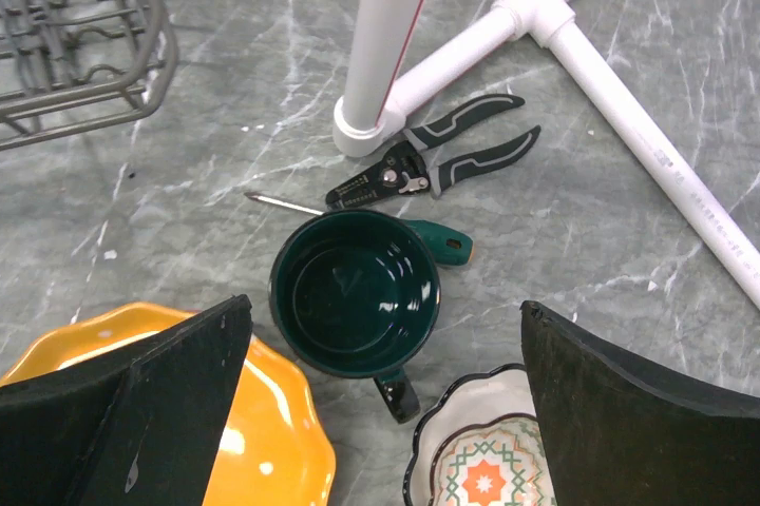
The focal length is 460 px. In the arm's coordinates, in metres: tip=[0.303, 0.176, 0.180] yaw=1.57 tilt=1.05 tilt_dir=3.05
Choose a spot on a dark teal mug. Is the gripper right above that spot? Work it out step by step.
Dark teal mug: at (356, 292)
Going straight down, the gripper lands at: (355, 319)
Offset right in the image ≈ 0.000 m
Offset up in the image ≈ 0.018 m
Image right, in the arm's axes = (cos(yaw), sin(yaw)) = (cos(1.57), sin(1.57)) = (0.001, 1.000)
Image up, in the arm's axes = (-sin(yaw), cos(yaw)) = (-1.000, 0.001)
Move = offset right * image right + offset up * image up = 0.000 * (0.001, 1.000) + 0.018 * (-1.000, 0.001) = (-0.018, 0.000) m
Goal = tip + move = (0.303, 0.176) + (-0.018, 0.000) = (0.285, 0.176) m
Distance to move = sqrt((-0.018)^2 + 0.000^2) = 0.018 m
Lined up (within 0.02 m)? 0.018 < 0.02, so yes
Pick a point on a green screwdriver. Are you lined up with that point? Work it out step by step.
Green screwdriver: at (449, 242)
Going straight down, the gripper lands at: (355, 319)
Offset right in the image ≈ 0.063 m
Offset up in the image ≈ 0.052 m
Image right, in the arm's axes = (cos(yaw), sin(yaw)) = (cos(1.57), sin(1.57)) = (0.001, 1.000)
Image up, in the arm's axes = (-sin(yaw), cos(yaw)) = (-1.000, 0.001)
Move = offset right * image right + offset up * image up = 0.063 * (0.001, 1.000) + 0.052 * (-1.000, 0.001) = (-0.052, 0.063) m
Goal = tip + move = (0.303, 0.176) + (-0.052, 0.063) = (0.251, 0.239) m
Distance to move = sqrt((-0.052)^2 + 0.063^2) = 0.082 m
Lined up (within 0.02 m)? 0.082 >= 0.02, so no
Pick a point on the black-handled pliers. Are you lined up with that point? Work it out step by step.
Black-handled pliers: at (399, 174)
Going straight down, the gripper lands at: (355, 319)
Offset right in the image ≈ 0.030 m
Offset up in the image ≈ 0.103 m
Image right, in the arm's axes = (cos(yaw), sin(yaw)) = (cos(1.57), sin(1.57)) = (0.001, 1.000)
Image up, in the arm's axes = (-sin(yaw), cos(yaw)) = (-1.000, 0.001)
Move = offset right * image right + offset up * image up = 0.030 * (0.001, 1.000) + 0.103 * (-1.000, 0.001) = (-0.103, 0.030) m
Goal = tip + move = (0.303, 0.176) + (-0.103, 0.030) = (0.200, 0.206) m
Distance to move = sqrt((-0.103)^2 + 0.030^2) = 0.107 m
Lined up (within 0.02 m)? 0.107 >= 0.02, so no
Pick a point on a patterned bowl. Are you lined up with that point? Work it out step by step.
Patterned bowl: at (476, 464)
Going straight down, the gripper lands at: (355, 319)
Offset right in the image ≈ 0.080 m
Offset up in the image ≈ -0.095 m
Image right, in the arm's axes = (cos(yaw), sin(yaw)) = (cos(1.57), sin(1.57)) = (0.001, 1.000)
Image up, in the arm's axes = (-sin(yaw), cos(yaw)) = (-1.000, 0.001)
Move = offset right * image right + offset up * image up = 0.080 * (0.001, 1.000) + (-0.095) * (-1.000, 0.001) = (0.095, 0.080) m
Goal = tip + move = (0.303, 0.176) + (0.095, 0.080) = (0.398, 0.256) m
Distance to move = sqrt(0.095^2 + 0.080^2) = 0.124 m
Lined up (within 0.02 m)? 0.124 >= 0.02, so no
